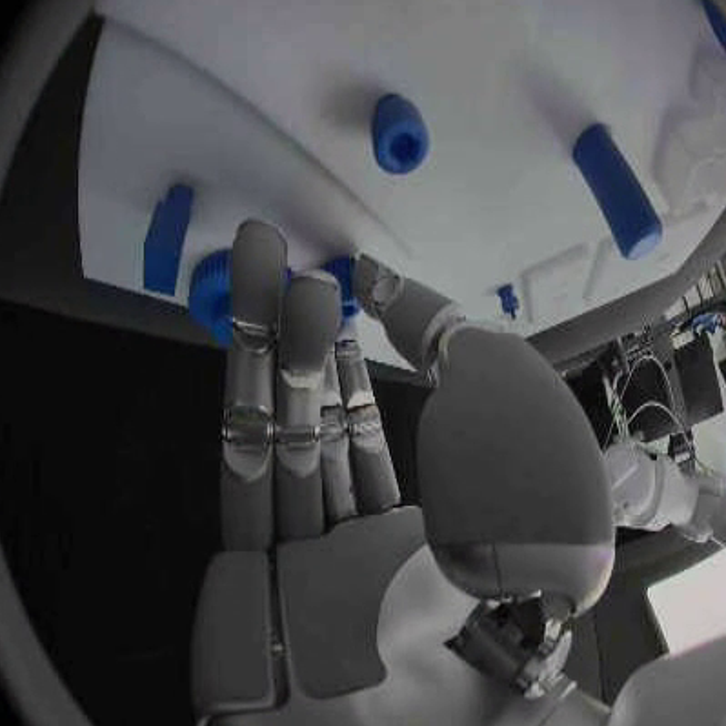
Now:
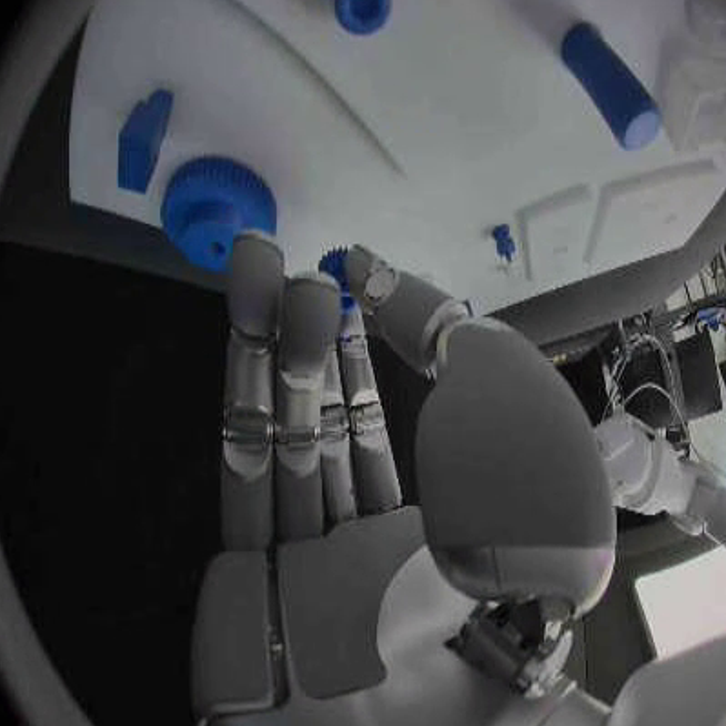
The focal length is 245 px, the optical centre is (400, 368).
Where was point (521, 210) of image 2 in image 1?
[524, 271]
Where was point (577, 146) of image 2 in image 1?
[578, 212]
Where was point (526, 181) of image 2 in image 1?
[530, 246]
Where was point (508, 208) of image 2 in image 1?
[512, 271]
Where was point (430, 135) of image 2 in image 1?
[443, 225]
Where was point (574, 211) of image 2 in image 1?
[573, 266]
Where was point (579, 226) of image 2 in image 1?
[578, 275]
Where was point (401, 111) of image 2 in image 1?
[417, 209]
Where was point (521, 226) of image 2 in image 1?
[524, 283]
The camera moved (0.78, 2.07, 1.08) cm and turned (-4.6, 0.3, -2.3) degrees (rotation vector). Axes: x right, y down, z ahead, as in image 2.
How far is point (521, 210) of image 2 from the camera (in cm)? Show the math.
In image 1: (524, 271)
Lens distortion: too large to triangulate
Depth by eye ≈ 14.1 cm
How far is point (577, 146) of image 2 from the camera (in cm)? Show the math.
In image 1: (578, 212)
Lens distortion: too large to triangulate
Depth by eye ≈ 9.1 cm
